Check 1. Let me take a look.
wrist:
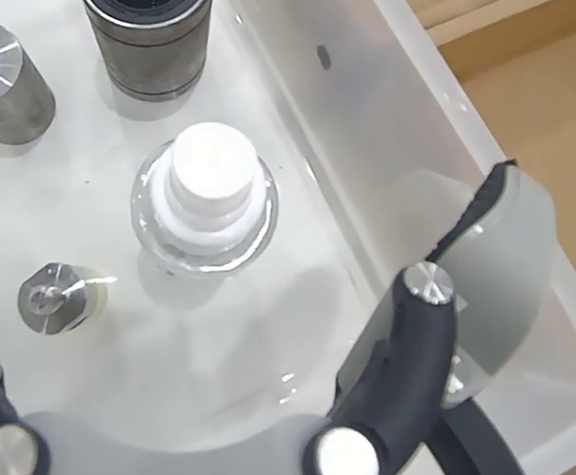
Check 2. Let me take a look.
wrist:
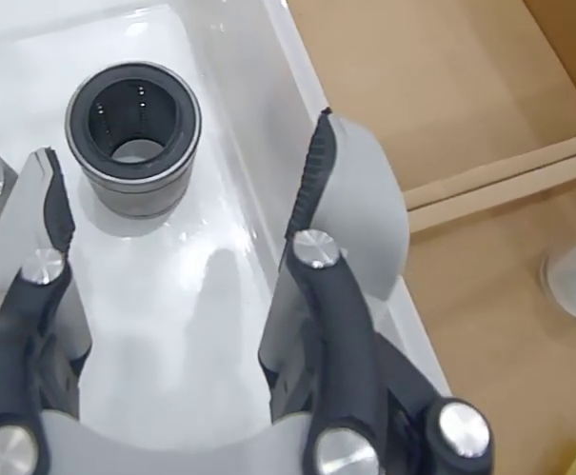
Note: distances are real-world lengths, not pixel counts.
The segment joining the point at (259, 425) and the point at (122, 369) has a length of 6.8 cm.
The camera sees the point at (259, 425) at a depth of 22.6 cm.
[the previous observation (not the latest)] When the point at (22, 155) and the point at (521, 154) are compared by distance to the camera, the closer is the point at (22, 155).
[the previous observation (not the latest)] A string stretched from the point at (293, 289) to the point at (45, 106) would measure 14.3 cm.
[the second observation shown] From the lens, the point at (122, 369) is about 21.4 cm away.
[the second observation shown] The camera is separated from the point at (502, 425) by 25.1 cm.
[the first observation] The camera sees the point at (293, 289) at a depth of 22.1 cm.
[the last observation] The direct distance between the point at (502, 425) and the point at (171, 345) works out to 16.3 cm.
